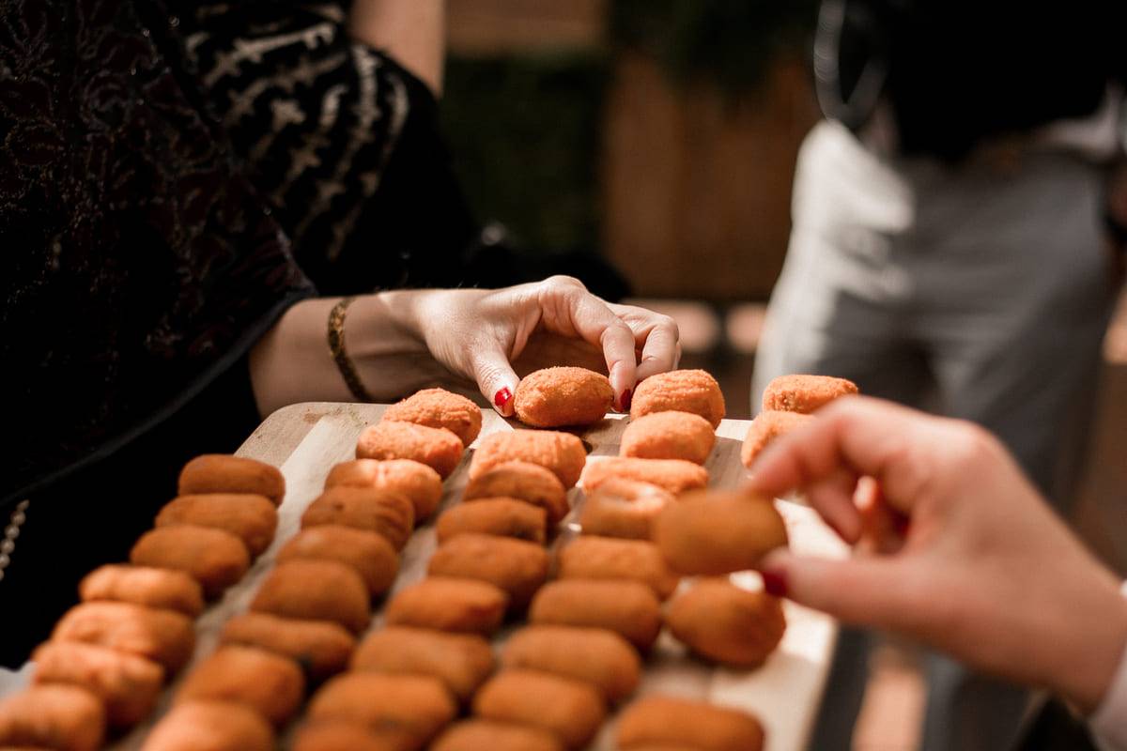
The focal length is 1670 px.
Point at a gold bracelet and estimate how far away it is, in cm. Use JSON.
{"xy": [344, 353], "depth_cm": 95.0}
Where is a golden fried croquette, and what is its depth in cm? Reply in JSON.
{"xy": [427, 656], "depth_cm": 67.0}
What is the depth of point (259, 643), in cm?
68.5
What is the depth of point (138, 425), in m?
0.898
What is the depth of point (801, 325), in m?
1.157
